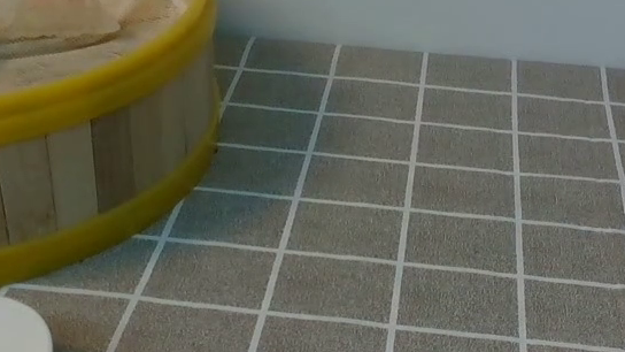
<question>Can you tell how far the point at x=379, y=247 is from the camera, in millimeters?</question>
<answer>Approximately 421 millimeters</answer>
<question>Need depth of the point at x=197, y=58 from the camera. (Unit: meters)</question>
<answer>Approximately 0.439 meters</answer>
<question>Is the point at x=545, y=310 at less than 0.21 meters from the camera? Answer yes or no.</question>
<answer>No</answer>
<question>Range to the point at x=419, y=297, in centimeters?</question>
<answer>Approximately 39.4 centimeters</answer>
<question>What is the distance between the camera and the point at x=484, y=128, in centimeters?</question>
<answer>Approximately 51.6 centimeters</answer>
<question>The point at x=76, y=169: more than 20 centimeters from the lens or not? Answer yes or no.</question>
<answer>Yes</answer>
